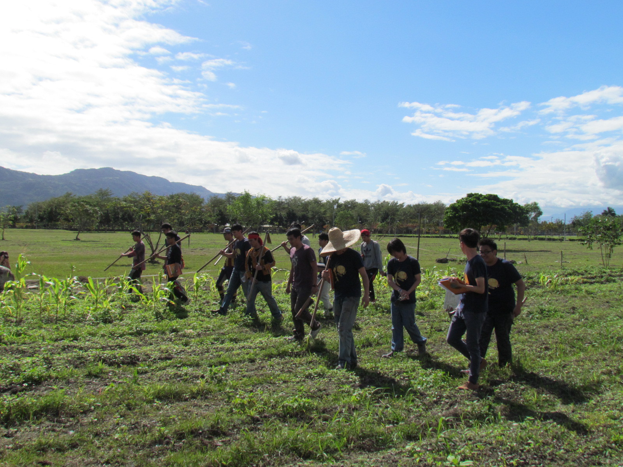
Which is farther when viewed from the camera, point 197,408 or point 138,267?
point 138,267

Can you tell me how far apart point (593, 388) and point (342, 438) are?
302cm

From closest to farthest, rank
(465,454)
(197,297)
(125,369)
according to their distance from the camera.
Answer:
(465,454)
(125,369)
(197,297)

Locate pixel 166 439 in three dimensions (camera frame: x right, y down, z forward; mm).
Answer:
(-1245, 1770, 3295)

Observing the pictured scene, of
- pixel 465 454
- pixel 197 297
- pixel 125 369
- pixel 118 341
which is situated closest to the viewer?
pixel 465 454

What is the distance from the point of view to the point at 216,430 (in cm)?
346

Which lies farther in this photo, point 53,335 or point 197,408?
point 53,335

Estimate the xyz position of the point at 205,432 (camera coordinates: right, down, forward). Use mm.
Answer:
(-949, 1775, 3422)

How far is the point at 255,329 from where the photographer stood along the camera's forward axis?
7.02 meters

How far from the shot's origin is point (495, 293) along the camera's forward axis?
4.85m

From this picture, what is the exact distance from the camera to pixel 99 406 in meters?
3.84

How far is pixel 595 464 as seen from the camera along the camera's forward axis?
2914mm

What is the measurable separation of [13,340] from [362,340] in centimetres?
524

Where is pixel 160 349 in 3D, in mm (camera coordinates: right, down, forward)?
(-2229, 1712, 5672)

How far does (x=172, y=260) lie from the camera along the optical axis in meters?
8.74

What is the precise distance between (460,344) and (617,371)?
1.96 m

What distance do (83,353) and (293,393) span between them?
10.2ft

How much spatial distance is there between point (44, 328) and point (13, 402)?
3.22 m

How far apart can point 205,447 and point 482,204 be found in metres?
45.8

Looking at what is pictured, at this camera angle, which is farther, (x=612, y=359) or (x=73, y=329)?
(x=73, y=329)

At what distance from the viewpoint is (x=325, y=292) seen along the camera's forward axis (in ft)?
27.3

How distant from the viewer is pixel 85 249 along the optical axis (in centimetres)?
2931

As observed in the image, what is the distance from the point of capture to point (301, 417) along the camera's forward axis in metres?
3.73
